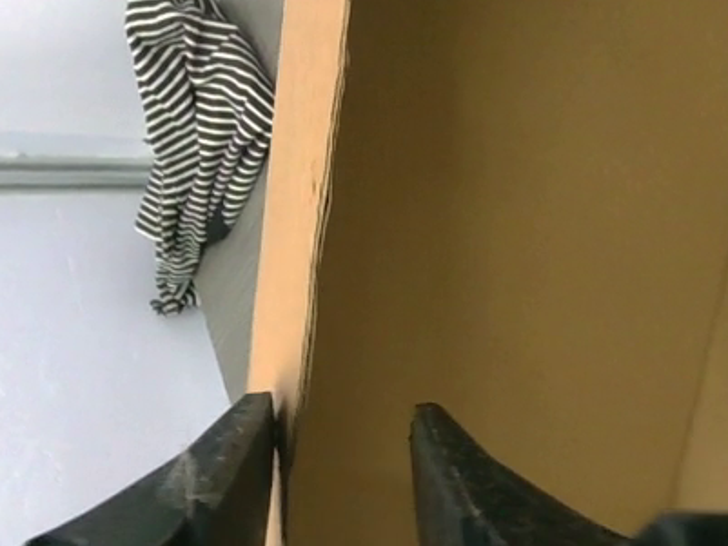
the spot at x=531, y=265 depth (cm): 20.8
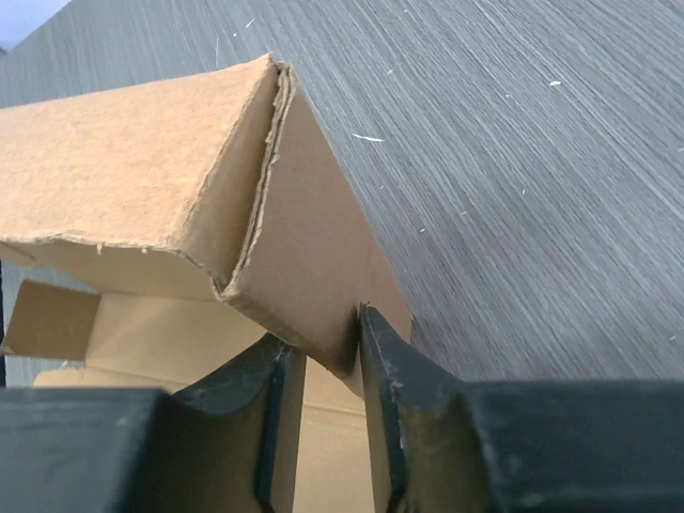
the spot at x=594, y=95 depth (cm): 24.8
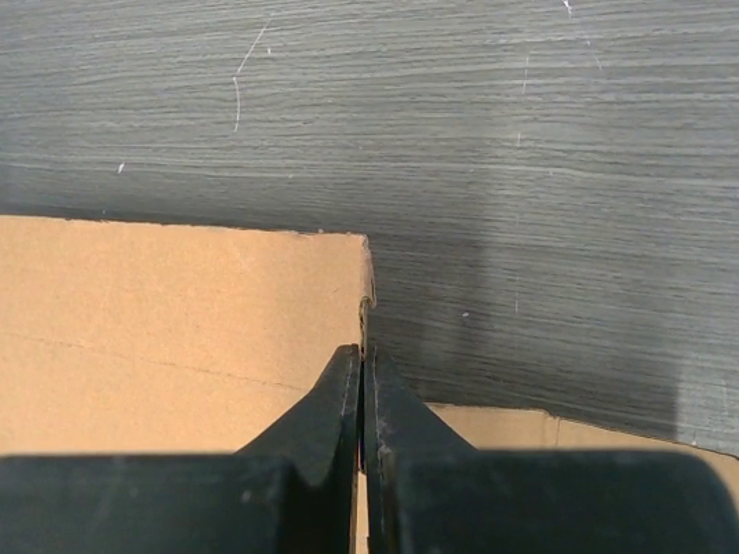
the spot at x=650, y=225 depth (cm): 21.7
